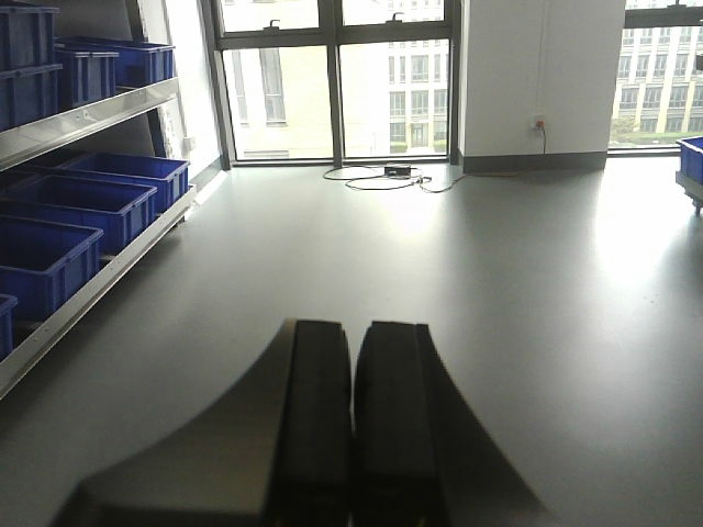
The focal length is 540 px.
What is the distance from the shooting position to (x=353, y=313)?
2.01 m

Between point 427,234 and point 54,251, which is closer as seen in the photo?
point 54,251

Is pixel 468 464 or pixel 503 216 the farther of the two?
pixel 503 216

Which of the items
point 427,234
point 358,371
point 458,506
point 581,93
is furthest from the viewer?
point 581,93

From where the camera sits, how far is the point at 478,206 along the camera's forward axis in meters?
2.91

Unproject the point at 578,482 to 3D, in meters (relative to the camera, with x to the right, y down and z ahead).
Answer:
(0.535, 0.556, 1.247)

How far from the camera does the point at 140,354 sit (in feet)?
5.91

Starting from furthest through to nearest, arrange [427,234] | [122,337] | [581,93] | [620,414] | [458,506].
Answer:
[581,93] → [427,234] → [122,337] → [620,414] → [458,506]

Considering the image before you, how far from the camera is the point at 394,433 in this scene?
86 millimetres

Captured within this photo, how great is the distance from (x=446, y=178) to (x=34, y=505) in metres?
2.75

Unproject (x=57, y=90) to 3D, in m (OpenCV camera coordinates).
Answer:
(-0.955, -0.496, 1.829)

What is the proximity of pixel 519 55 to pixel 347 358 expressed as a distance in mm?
3563

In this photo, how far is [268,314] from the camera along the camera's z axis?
205.1cm

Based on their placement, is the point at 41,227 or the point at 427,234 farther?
the point at 427,234

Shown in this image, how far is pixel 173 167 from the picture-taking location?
8.816ft

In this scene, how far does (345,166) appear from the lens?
3.81 m

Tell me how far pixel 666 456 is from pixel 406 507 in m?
1.53

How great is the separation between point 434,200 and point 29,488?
2317 mm

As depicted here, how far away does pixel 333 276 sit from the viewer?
2280mm

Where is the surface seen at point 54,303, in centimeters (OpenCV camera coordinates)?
(-97.2, 22.0, 183.9)

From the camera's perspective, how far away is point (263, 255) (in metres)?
2.52

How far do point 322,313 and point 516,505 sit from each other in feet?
6.46

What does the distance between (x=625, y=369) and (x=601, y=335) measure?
0.620 feet
